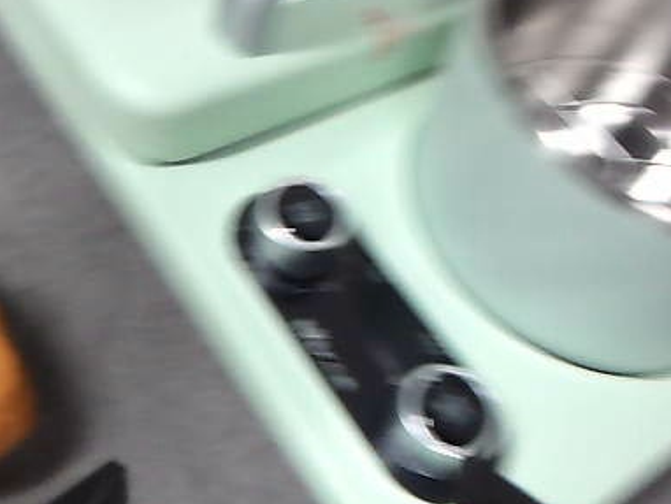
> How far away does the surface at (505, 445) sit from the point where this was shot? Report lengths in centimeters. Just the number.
27.4
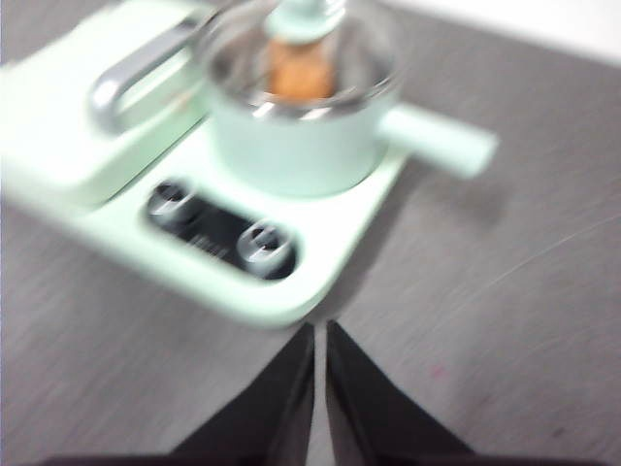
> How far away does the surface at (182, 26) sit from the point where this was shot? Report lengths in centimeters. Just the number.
37.4
